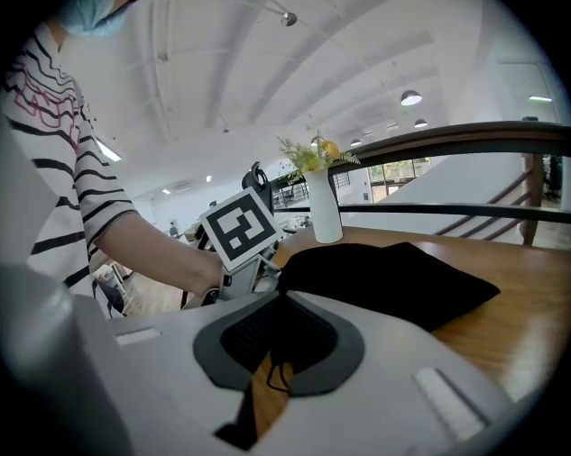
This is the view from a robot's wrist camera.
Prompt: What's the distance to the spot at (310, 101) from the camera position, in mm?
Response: 3334 mm

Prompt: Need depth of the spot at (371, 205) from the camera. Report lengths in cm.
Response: 49.8 cm

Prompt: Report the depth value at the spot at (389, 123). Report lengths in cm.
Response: 352.8 cm

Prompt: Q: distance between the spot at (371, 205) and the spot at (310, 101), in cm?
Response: 483.2 cm

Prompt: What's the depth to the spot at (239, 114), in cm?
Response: 334.1 cm

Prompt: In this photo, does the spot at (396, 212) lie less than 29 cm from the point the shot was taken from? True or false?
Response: False

